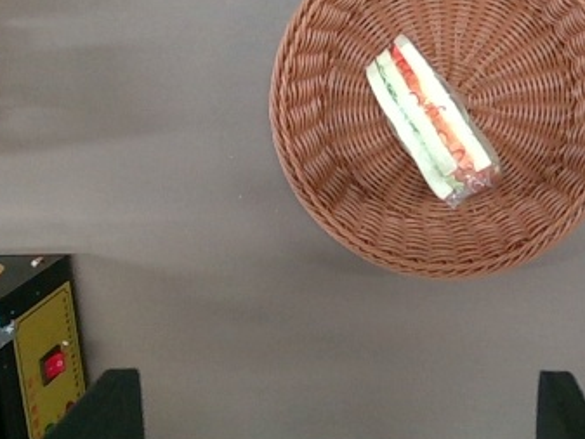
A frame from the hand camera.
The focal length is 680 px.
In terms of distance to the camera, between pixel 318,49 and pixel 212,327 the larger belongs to pixel 212,327.
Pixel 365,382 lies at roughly 674 millimetres from the camera.
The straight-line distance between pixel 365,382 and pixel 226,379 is 138 millimetres.
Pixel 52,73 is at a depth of 642 millimetres.
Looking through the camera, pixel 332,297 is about 655 millimetres away.
